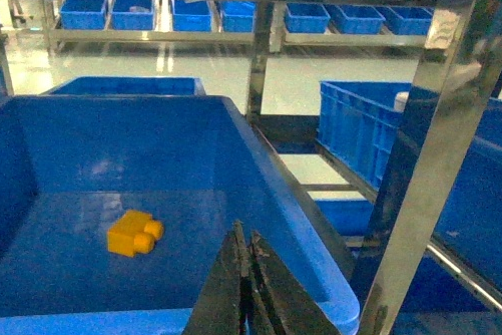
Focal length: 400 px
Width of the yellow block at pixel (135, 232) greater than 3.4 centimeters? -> yes
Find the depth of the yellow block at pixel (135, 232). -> Depth: 53.5 centimeters.
